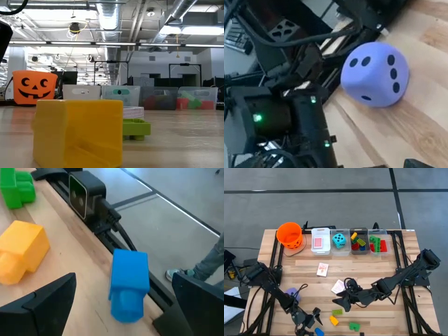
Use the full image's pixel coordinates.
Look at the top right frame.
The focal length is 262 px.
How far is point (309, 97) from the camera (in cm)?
32.9
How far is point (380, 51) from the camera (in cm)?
38.9
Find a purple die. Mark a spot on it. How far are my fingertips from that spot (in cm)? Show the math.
Where the fingertips would meet: pixel (334, 167), depth ≈ 10.9 cm
Purple die: pixel (375, 73), depth ≈ 38.5 cm
Forward = object depth - fingertip depth = 38.5 - 10.9 = 27.6 cm
Right of the fingertips ≈ 8.7 cm
Down from the fingertips ≈ -9.2 cm
Straight-line distance = √(forward² + right² + down²) = √(27.6² + 8.7² + (-9.2)²) = 30.4 cm
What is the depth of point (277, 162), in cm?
29.9
